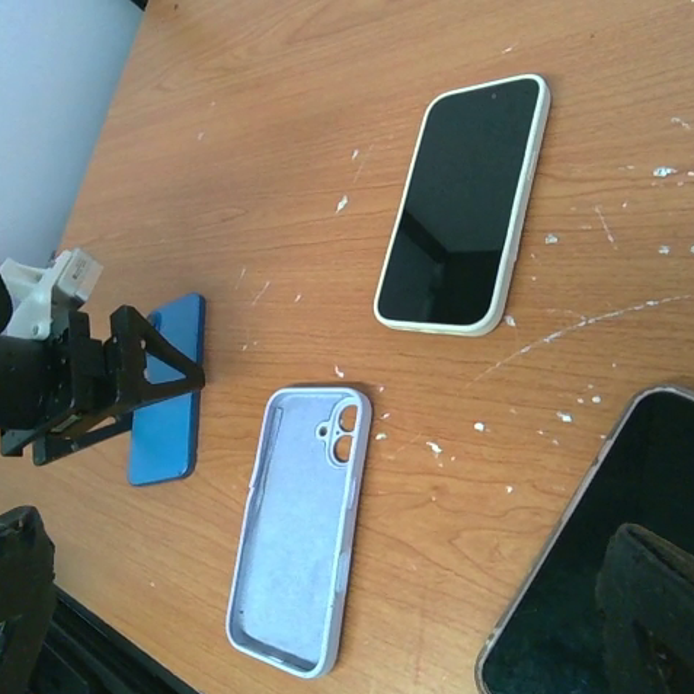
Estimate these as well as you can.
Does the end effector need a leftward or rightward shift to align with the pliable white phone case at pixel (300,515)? Left.
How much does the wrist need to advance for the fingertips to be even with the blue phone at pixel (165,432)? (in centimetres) 27.1 centimetres.
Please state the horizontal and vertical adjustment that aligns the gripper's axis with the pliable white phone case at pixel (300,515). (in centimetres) Left 1.6 centimetres, then down 16.5 centimetres.
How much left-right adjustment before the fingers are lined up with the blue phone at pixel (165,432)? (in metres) Left 0.120 metres.
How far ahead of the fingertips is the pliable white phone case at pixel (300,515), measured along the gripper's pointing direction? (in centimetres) 17.5 centimetres.
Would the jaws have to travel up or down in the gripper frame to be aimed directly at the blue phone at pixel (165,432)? Down.
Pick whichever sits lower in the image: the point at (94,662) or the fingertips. The point at (94,662).
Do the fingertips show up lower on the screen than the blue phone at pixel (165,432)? Yes.
